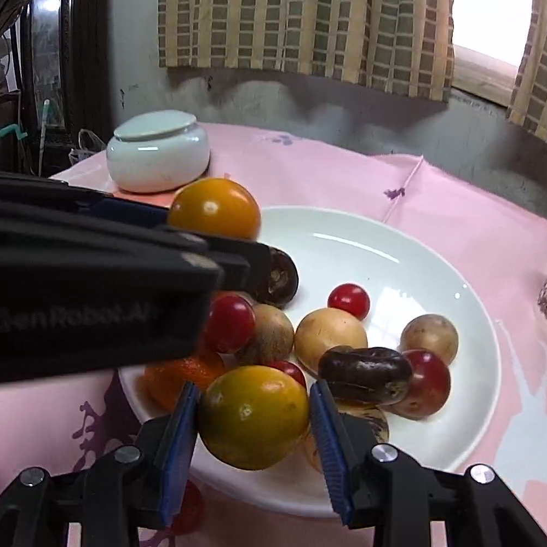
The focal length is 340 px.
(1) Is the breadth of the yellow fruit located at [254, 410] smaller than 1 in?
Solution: Nope
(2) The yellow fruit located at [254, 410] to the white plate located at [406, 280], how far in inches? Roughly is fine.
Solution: 8 in or so.
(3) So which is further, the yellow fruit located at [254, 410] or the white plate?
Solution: The white plate is the more distant one.
